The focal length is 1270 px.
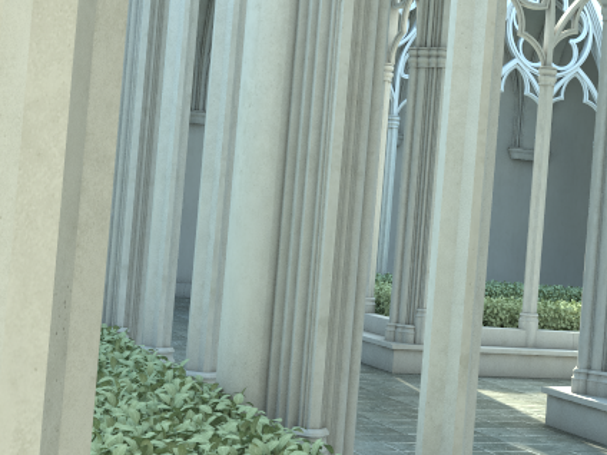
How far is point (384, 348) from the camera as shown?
1586 centimetres

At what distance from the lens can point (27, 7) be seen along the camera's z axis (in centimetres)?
158

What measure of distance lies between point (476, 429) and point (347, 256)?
19.5ft

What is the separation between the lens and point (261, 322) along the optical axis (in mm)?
5653

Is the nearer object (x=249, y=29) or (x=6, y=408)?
(x=6, y=408)

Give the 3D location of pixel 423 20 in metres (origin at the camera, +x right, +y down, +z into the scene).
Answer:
(1.51, -2.62, 15.98)

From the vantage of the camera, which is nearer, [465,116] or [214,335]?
[465,116]

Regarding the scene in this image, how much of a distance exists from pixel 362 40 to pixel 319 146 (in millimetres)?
531

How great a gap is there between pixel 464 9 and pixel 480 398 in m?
9.82

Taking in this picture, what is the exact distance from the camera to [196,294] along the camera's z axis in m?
7.38

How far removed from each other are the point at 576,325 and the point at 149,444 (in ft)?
44.8

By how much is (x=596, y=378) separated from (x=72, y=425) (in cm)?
1029

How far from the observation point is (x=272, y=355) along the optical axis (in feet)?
18.5

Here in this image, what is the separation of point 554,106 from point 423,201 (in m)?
16.0

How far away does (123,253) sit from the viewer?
990 cm

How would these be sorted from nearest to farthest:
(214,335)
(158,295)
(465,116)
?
(465,116)
(214,335)
(158,295)

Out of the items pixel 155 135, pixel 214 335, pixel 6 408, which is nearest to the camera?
pixel 6 408

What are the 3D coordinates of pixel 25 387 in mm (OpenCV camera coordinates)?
(-338, 195, 1588)

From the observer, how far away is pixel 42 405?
1.59m

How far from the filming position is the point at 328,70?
18.2 ft

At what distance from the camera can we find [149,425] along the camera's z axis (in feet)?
15.9

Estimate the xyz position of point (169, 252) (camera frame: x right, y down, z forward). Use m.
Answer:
(-0.89, 0.17, 8.57)

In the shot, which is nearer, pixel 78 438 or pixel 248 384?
pixel 78 438
